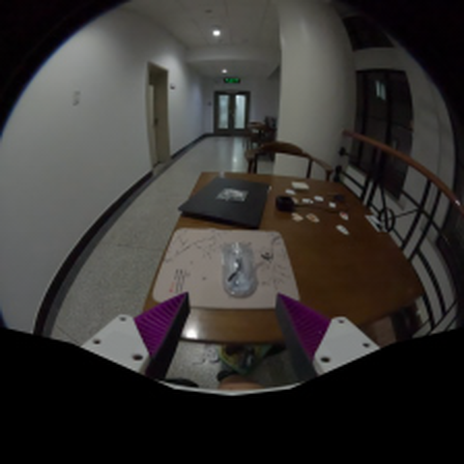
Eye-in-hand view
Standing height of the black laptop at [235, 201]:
22 mm
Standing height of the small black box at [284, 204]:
32 mm
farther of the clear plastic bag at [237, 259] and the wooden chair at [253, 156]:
The wooden chair
